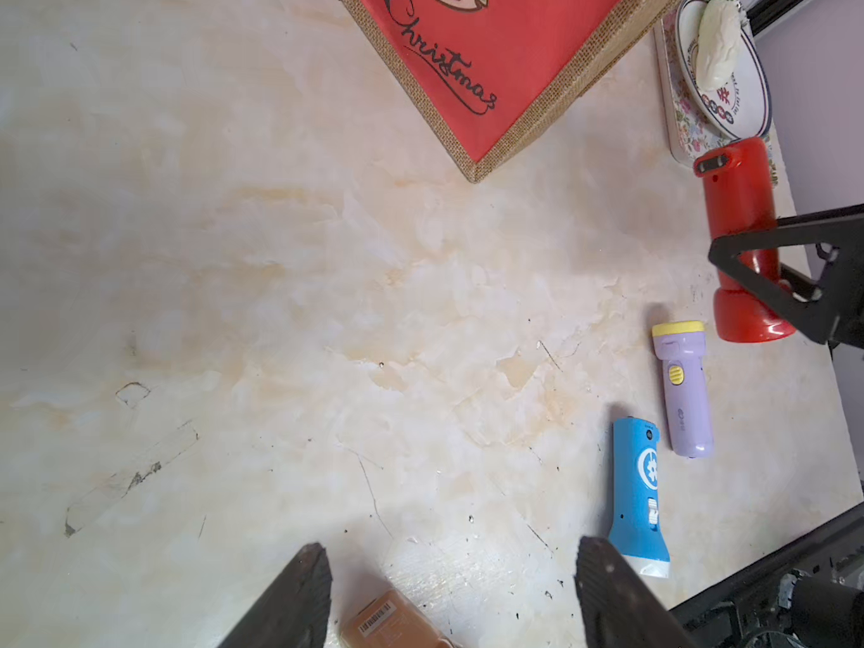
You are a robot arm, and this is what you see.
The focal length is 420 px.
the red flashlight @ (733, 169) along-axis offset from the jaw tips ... 8.5 inches
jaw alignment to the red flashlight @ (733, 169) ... Right: 7.0 inches / up: 2.1 inches
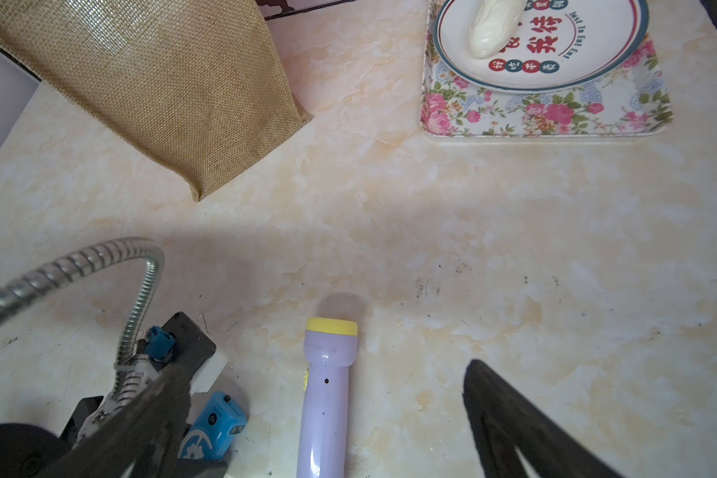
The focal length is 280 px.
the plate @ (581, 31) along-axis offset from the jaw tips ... 12.1 inches
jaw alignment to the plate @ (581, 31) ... Right: 11.1 inches / up: 4.8 inches
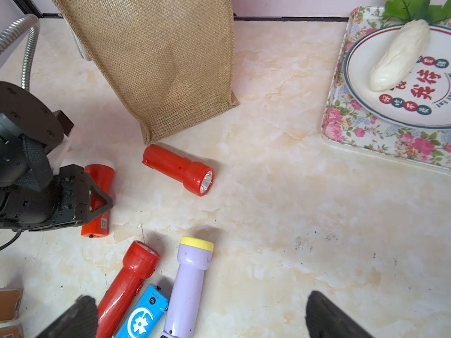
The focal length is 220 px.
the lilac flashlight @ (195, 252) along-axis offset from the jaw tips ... 5.7 inches
